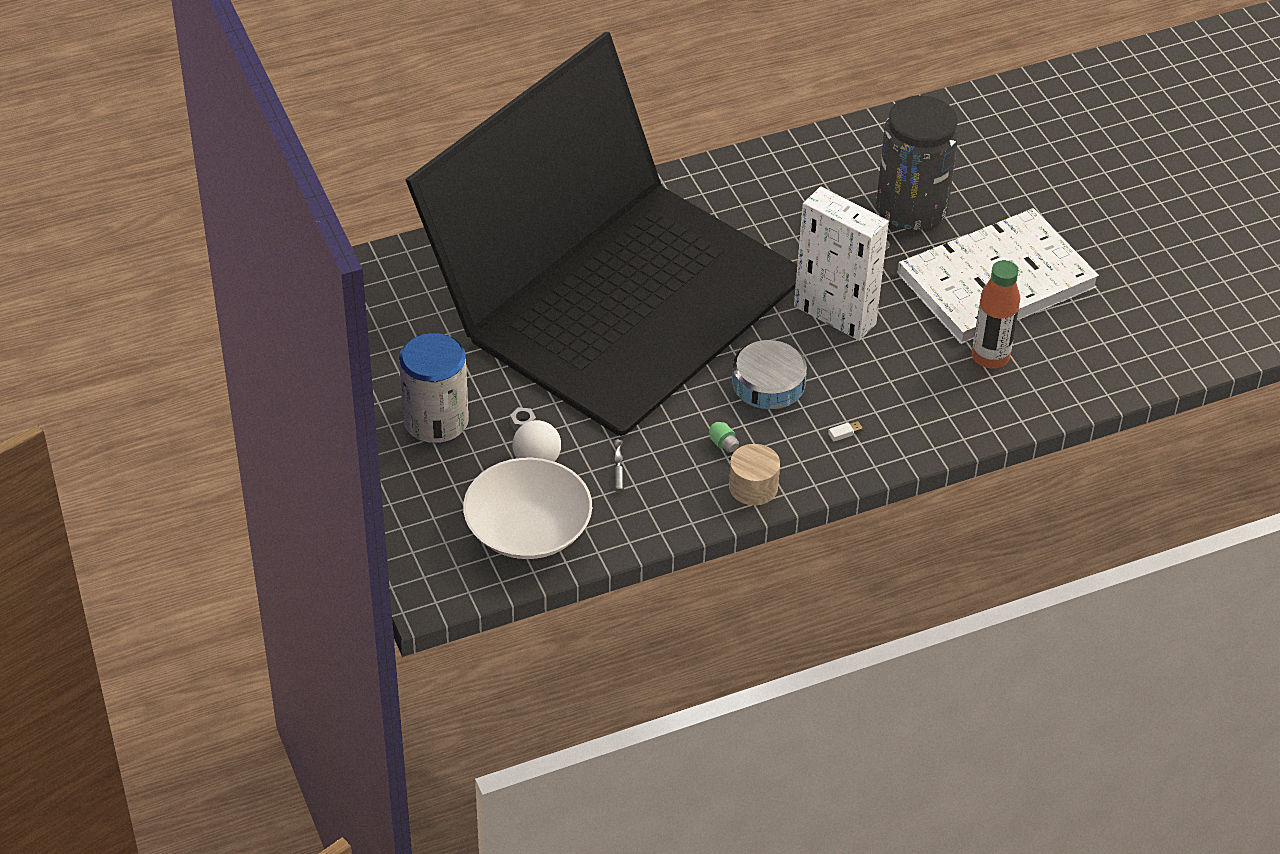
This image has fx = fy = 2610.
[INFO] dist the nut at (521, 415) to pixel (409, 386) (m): 0.15
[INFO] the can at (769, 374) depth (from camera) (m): 2.99
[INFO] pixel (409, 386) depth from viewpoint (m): 2.89
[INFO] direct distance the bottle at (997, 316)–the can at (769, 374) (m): 0.27
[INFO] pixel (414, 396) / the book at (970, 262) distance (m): 0.71
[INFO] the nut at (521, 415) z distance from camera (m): 2.98
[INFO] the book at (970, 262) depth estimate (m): 3.14
